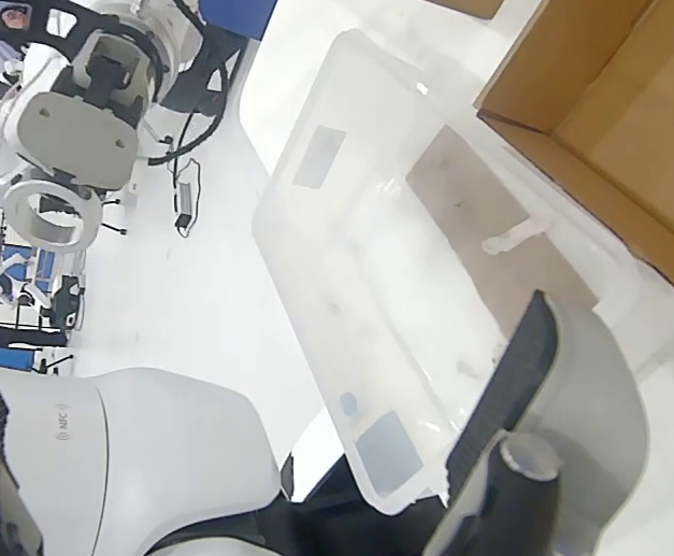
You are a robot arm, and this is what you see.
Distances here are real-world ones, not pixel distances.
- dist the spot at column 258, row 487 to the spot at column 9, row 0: 478 mm.
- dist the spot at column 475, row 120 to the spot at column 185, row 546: 427 mm.
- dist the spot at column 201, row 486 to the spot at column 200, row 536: 50 mm.
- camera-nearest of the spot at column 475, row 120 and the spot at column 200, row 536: The spot at column 475, row 120.
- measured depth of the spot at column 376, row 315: 476 mm.
